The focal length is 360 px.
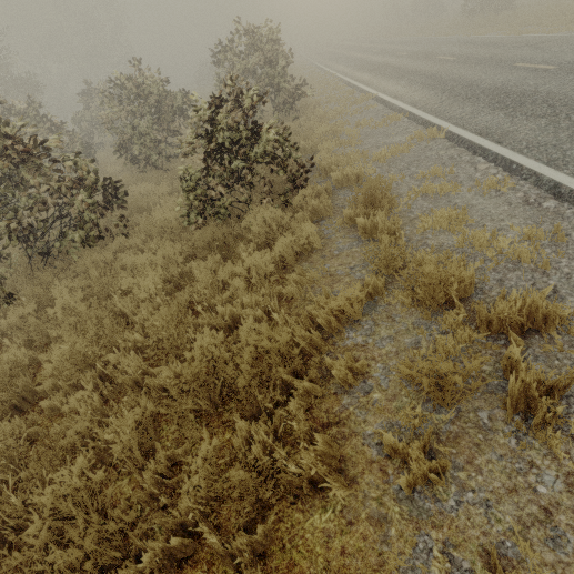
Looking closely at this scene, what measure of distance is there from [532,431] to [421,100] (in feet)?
34.0

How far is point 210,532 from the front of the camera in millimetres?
2768

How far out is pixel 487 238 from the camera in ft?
14.5

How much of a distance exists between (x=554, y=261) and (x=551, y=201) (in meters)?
1.40

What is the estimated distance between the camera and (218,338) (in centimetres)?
407

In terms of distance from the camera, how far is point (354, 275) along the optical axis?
15.6 feet

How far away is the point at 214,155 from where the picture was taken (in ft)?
20.6

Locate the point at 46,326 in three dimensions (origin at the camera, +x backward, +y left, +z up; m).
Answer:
(-5.65, 3.82, -0.62)

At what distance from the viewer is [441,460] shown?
2563 mm

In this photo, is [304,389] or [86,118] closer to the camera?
[304,389]

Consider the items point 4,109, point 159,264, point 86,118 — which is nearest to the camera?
point 159,264

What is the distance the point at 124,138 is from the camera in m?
11.1

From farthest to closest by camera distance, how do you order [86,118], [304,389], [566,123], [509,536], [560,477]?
[86,118], [566,123], [304,389], [560,477], [509,536]

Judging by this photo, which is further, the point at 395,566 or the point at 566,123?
the point at 566,123

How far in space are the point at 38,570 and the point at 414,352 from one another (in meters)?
3.49

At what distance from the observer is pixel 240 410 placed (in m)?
3.43

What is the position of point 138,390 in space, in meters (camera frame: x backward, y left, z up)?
(-4.20, 1.73, -1.19)

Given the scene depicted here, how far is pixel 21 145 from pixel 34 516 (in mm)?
5885

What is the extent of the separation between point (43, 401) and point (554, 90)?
1114cm

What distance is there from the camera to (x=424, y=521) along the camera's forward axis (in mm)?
2482

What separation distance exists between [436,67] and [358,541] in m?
16.0

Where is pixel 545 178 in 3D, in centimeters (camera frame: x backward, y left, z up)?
(-520, -382, 162)

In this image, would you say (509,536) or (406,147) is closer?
(509,536)
